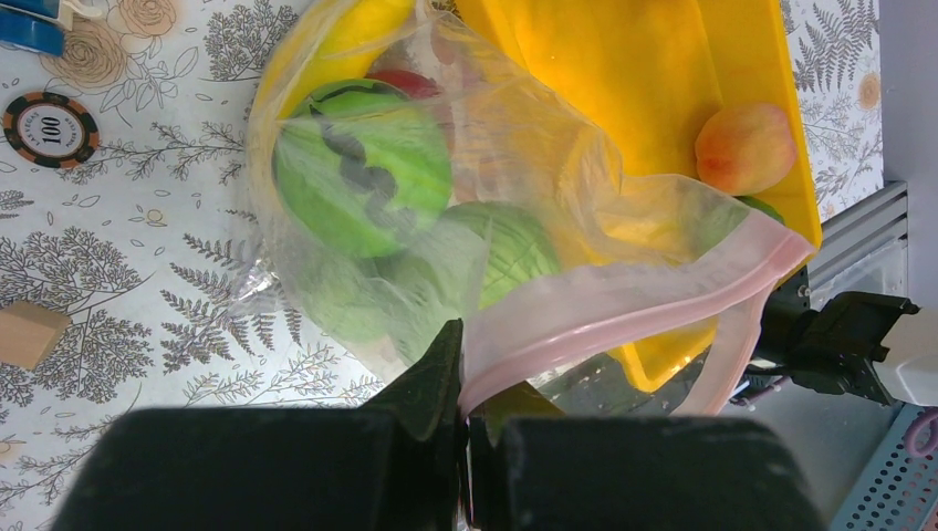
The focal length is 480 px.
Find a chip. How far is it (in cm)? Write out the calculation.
Pixel: (50, 127)
Edge pixels: (34, 163), (67, 97)
Span in the image = sqrt((67 - 34)^2 + (163 - 97)^2) = 74 px
Real span: about 4.0 cm
Depth = focal length * real span / span in the image = 480 * 4.0 / 74 = 25.9 cm
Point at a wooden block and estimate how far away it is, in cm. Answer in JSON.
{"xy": [33, 325], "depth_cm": 24.8}
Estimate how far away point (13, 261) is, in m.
0.26
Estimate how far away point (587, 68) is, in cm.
38.3
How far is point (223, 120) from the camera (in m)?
0.29
